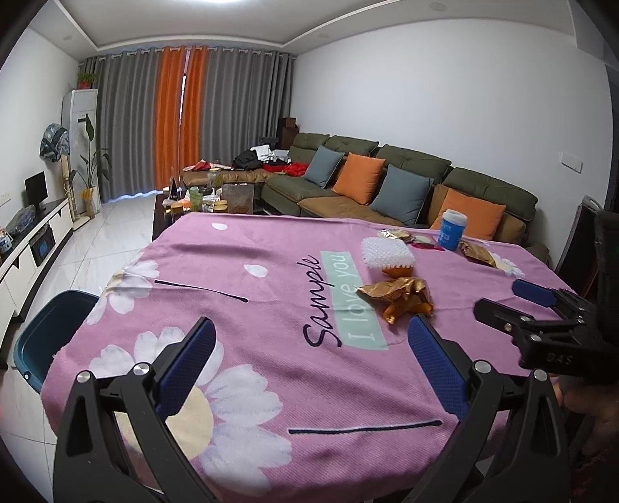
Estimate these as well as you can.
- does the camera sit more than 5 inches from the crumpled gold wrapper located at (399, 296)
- yes
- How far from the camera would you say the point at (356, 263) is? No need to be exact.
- around 14 inches
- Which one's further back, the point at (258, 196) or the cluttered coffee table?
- the point at (258, 196)
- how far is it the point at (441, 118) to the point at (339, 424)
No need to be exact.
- around 85 inches
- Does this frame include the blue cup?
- yes
